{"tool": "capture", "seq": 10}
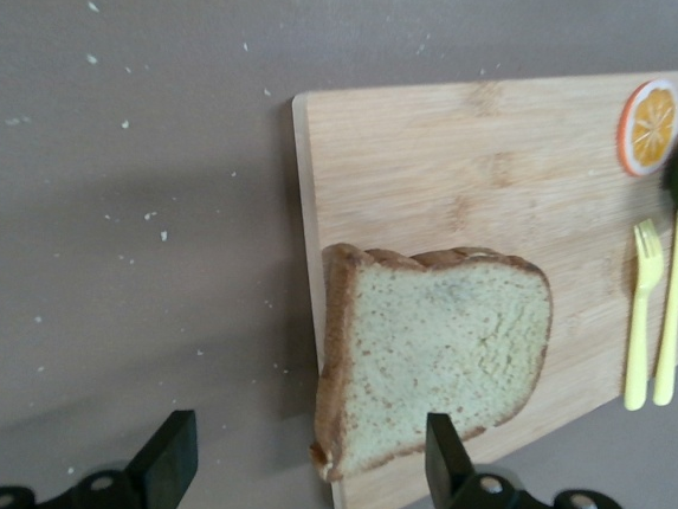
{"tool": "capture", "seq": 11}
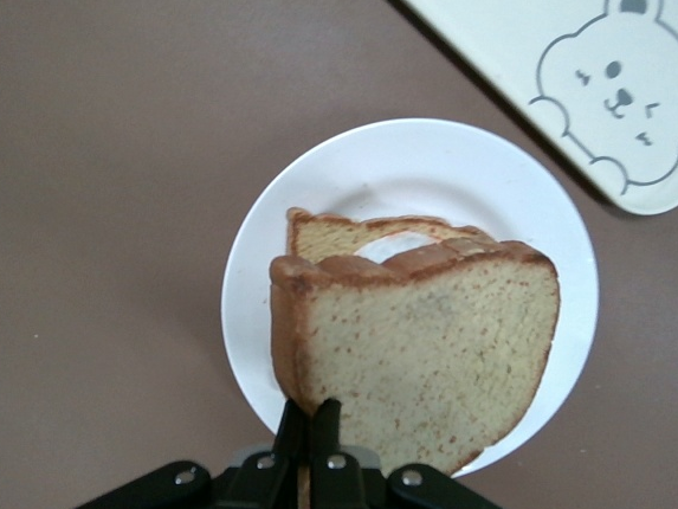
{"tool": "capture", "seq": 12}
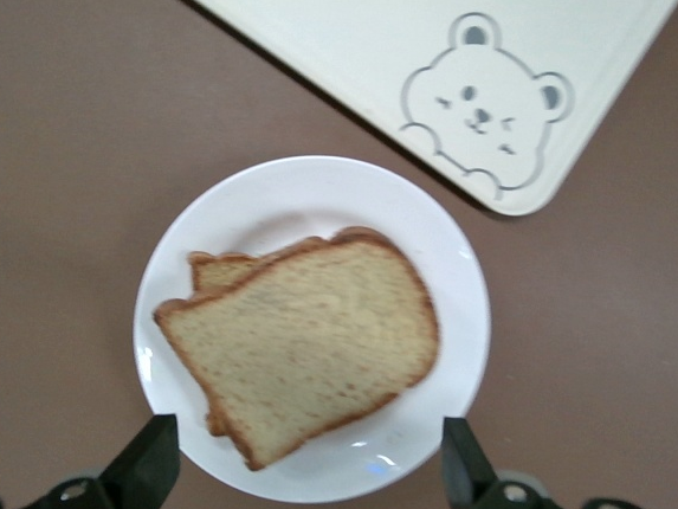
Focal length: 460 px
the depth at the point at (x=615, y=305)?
35.3cm
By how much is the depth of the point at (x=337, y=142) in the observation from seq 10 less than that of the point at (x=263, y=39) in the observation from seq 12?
10.5cm
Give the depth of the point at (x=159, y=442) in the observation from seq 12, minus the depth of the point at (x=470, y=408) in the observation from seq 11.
-6.7cm
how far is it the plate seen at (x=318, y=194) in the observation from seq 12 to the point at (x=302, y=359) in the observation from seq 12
10.5cm
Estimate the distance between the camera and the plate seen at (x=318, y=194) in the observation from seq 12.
29.6cm
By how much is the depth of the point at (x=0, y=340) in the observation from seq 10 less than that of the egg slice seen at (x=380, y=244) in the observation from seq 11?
9.0cm
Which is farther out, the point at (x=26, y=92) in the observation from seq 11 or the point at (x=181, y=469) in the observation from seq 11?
The point at (x=26, y=92) in the observation from seq 11
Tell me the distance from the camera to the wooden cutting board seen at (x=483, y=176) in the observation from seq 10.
24.0cm
